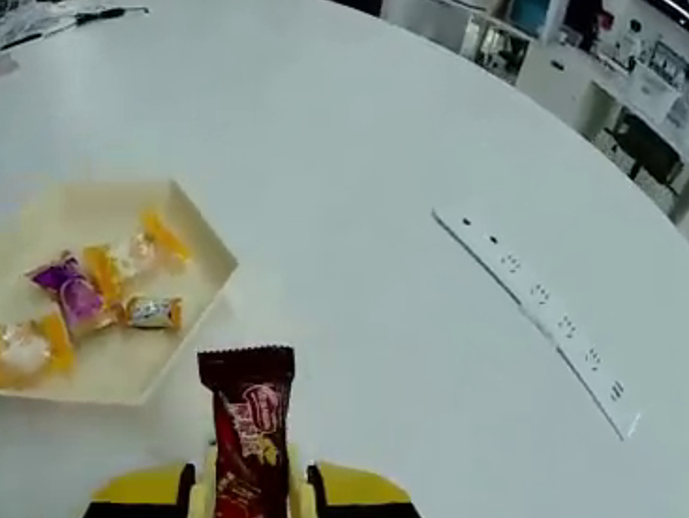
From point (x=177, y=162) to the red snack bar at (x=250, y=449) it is 335 mm.
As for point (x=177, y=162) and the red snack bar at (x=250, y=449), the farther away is point (x=177, y=162).
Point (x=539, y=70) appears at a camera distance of 1816 mm.
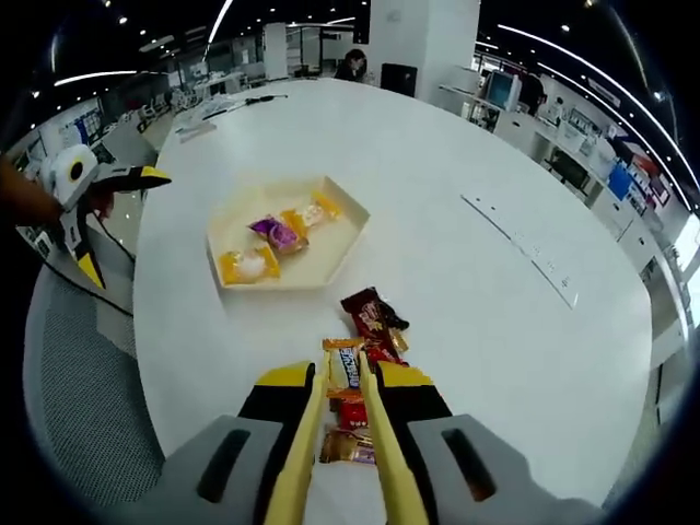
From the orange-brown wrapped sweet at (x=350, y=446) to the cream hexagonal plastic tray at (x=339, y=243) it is 229 mm.
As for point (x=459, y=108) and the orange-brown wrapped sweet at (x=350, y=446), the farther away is point (x=459, y=108).
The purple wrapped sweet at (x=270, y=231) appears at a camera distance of 280 mm.
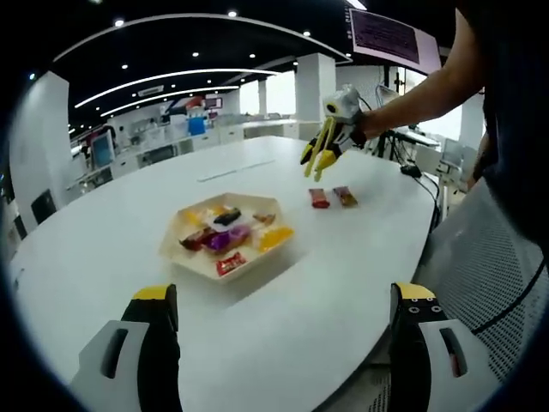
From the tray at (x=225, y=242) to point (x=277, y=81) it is 6532 mm.
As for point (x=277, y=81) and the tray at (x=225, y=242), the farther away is point (x=277, y=81).
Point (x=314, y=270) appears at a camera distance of 229 mm.
